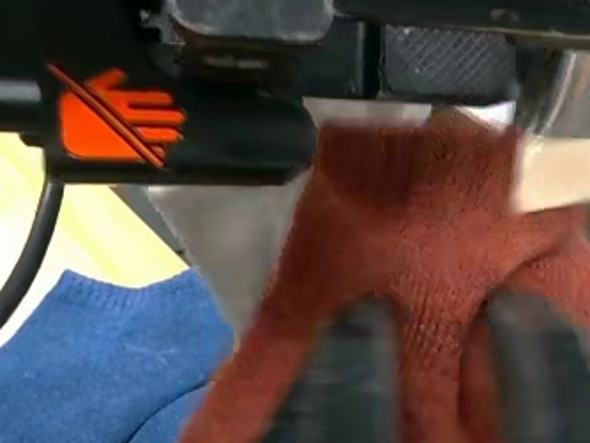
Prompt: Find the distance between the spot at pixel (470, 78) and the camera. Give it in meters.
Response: 0.107

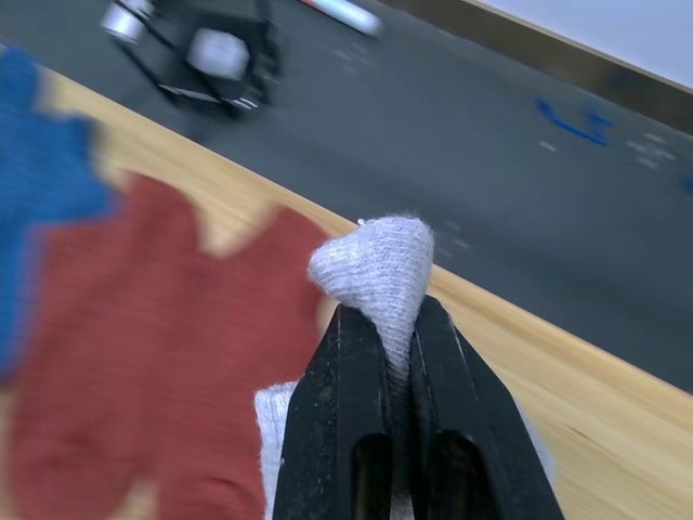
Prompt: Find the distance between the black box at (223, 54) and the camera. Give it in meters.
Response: 0.970

